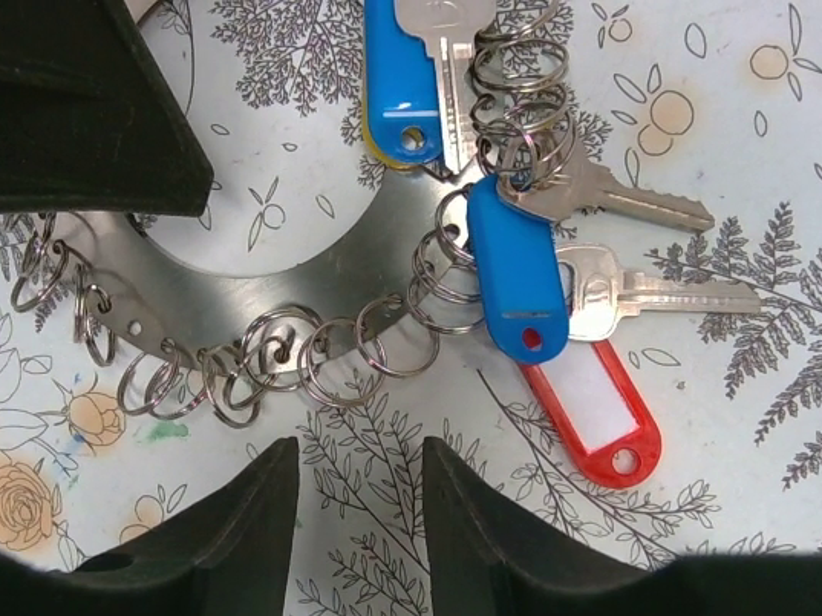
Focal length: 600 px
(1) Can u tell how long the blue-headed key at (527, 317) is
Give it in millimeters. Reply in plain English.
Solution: The object referred to as the blue-headed key at (527, 317) is roughly 40 mm long.
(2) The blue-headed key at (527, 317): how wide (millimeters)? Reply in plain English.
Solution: The blue-headed key at (527, 317) has a width of 19 mm.
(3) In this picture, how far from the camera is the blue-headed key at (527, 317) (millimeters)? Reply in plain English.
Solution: Looking through the camera, the blue-headed key at (527, 317) is about 142 mm away.
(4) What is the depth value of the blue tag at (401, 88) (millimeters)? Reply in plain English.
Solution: The picture puts the blue tag at (401, 88) at a depth of 146 mm.
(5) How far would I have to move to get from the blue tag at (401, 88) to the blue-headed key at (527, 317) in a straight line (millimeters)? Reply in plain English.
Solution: The blue tag at (401, 88) and the blue-headed key at (527, 317) are 64 mm apart.
